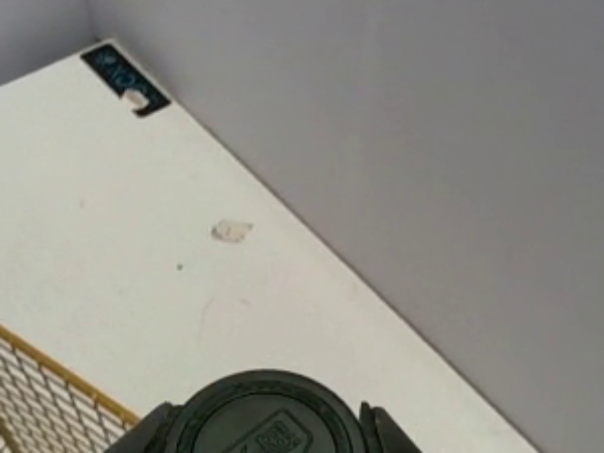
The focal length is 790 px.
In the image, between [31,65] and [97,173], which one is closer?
[97,173]

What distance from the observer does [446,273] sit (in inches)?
19.94

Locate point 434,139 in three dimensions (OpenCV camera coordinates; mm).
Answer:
(76, -49, 459)

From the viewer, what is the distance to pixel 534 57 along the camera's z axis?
376mm

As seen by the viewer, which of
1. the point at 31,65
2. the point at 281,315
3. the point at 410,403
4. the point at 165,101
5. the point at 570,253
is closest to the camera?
the point at 570,253

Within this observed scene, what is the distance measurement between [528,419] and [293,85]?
0.276m

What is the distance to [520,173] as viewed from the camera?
41.5 cm

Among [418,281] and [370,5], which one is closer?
[370,5]

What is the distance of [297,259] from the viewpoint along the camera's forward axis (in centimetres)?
60.6

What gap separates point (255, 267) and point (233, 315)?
0.047m

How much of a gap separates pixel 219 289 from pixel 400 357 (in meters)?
0.143

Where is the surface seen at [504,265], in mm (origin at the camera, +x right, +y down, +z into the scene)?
(117, 23, 456)

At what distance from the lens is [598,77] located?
350mm

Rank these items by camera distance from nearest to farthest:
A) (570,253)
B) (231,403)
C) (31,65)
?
(231,403) → (570,253) → (31,65)

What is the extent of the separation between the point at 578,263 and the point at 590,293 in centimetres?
1.7

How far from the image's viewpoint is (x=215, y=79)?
2.125 ft

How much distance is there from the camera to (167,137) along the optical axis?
2.276ft

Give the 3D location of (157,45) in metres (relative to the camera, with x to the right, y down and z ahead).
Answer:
(-0.125, -0.155, 0.711)

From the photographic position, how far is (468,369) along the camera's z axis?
0.530m

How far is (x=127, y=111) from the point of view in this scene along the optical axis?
71.6 cm

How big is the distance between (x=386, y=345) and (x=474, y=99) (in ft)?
0.669

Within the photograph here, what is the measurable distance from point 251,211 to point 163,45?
17.3cm
